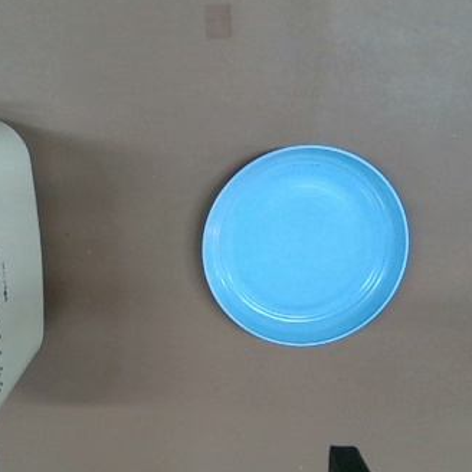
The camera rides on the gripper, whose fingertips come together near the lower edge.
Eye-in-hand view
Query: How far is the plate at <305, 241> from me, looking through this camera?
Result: 21.7 inches
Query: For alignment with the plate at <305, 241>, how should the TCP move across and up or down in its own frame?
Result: 4.4 inches right, 1.5 inches up
